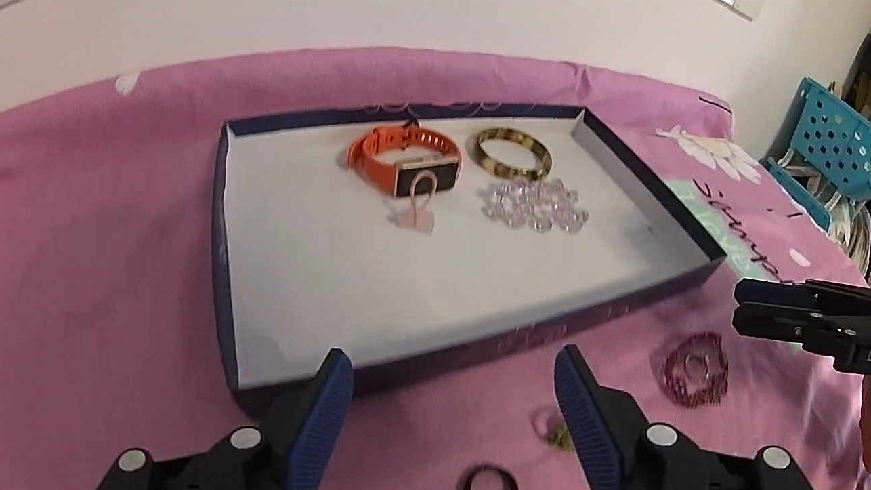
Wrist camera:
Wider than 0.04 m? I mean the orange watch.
Yes.
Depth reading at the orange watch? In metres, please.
0.240
